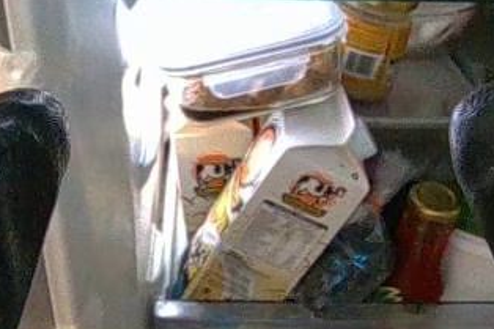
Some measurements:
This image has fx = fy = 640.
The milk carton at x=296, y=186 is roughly 8.4 cm across.
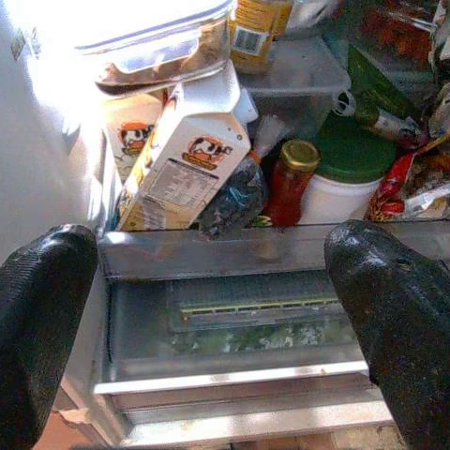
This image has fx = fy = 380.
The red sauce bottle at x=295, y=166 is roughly 3.6 cm across.
